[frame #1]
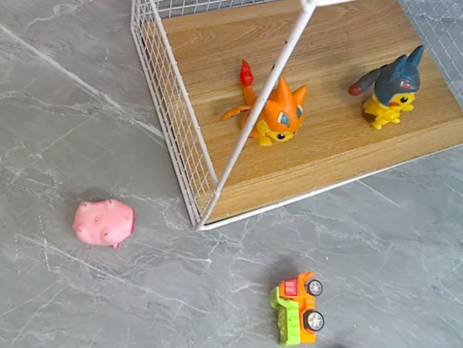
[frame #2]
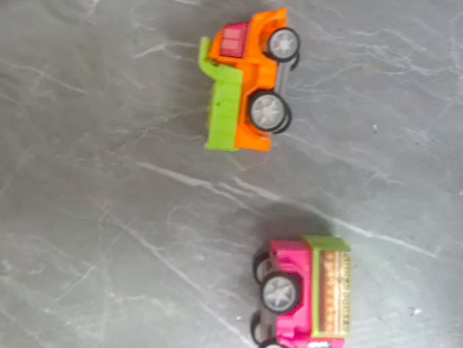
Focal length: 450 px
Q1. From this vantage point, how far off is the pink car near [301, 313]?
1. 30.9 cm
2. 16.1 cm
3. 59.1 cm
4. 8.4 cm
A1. 2. 16.1 cm

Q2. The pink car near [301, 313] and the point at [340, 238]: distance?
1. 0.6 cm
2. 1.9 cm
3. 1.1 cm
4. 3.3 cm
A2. 4. 3.3 cm

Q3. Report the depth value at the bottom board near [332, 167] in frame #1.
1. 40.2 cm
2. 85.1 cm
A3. 1. 40.2 cm

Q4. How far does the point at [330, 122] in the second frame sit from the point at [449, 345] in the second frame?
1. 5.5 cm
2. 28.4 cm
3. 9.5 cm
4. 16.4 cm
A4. 3. 9.5 cm

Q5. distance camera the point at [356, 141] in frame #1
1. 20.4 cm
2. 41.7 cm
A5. 2. 41.7 cm

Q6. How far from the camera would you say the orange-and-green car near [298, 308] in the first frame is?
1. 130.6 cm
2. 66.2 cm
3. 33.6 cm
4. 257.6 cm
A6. 3. 33.6 cm

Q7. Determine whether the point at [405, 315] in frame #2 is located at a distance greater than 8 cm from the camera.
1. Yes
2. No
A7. 1. Yes

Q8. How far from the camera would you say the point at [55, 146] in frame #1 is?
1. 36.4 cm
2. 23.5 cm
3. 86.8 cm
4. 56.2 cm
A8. 1. 36.4 cm

